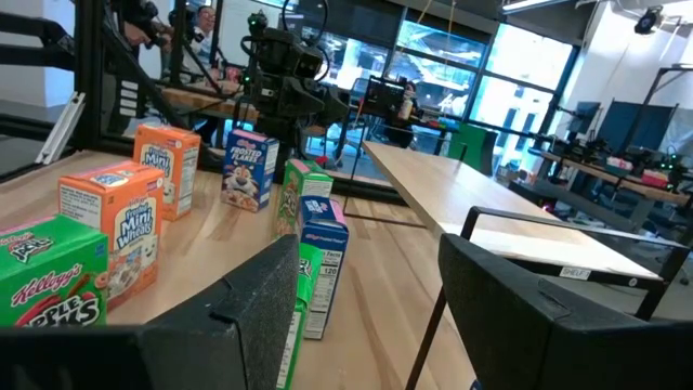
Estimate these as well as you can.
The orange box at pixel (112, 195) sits 25.8 centimetres from the gripper's fingertips.
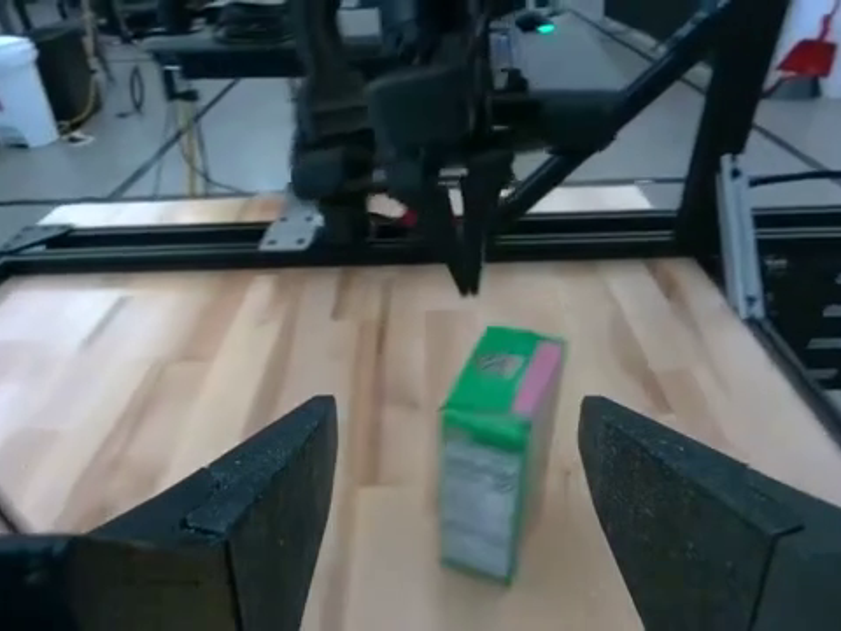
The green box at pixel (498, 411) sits 14.1 centimetres from the gripper's fingertips.
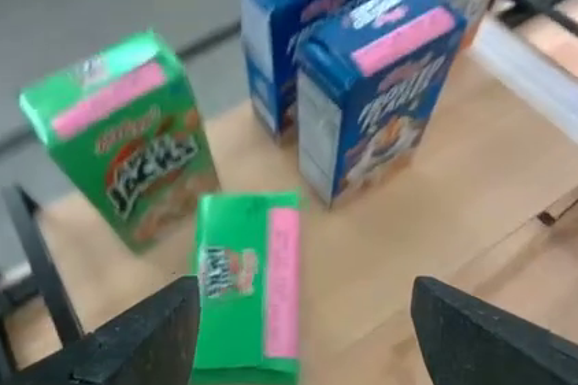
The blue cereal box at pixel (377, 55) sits 13.4 centimetres from the gripper's fingertips.
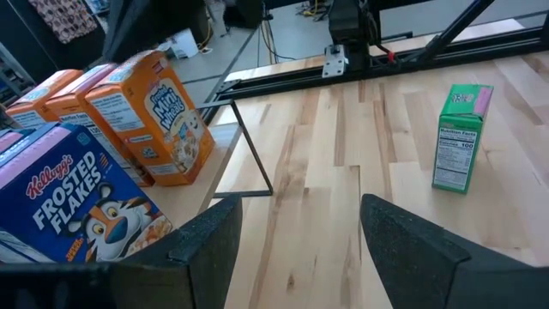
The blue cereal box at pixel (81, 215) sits 16.1 centimetres from the gripper's fingertips.
